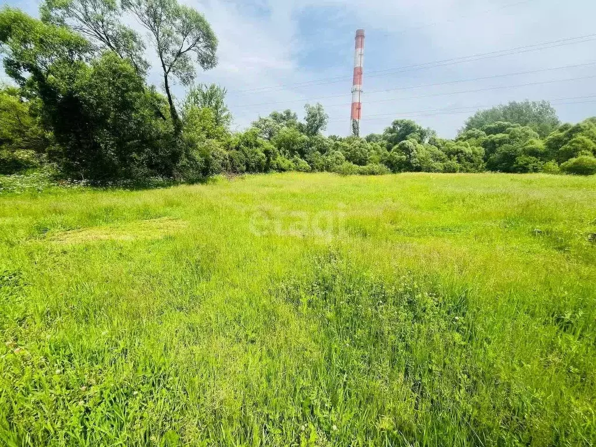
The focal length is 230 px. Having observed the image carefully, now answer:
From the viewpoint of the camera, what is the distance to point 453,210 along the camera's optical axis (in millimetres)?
8922

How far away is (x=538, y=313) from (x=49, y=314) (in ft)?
19.8

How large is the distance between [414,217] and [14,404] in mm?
8548

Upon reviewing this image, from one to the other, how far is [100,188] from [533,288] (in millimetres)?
18078

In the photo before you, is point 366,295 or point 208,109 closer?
point 366,295

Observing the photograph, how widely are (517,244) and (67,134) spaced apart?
21.7m

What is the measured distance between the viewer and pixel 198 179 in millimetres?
19578

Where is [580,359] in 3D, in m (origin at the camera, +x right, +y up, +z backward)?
(2.65, -1.27, -2.17)

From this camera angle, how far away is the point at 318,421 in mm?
1743

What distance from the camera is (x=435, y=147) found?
3803 cm

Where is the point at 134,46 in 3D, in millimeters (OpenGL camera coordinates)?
(-11138, 12052, -15773)

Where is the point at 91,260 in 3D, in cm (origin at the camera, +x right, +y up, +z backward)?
(-393, -70, -439)

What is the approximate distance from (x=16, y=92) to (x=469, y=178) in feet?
131

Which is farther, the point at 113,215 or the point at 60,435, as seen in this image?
the point at 113,215

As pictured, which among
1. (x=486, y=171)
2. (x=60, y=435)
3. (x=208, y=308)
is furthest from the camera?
(x=486, y=171)

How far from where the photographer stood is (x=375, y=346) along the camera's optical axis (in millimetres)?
2508

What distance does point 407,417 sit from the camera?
1729 mm

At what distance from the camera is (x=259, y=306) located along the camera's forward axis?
3.04 metres

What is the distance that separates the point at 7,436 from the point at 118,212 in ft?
27.3

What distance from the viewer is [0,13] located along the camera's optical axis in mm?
11766

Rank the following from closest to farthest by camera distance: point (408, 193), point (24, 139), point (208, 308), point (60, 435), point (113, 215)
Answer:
point (60, 435), point (208, 308), point (113, 215), point (408, 193), point (24, 139)

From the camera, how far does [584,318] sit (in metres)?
2.71

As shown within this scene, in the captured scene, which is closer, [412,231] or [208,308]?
[208,308]
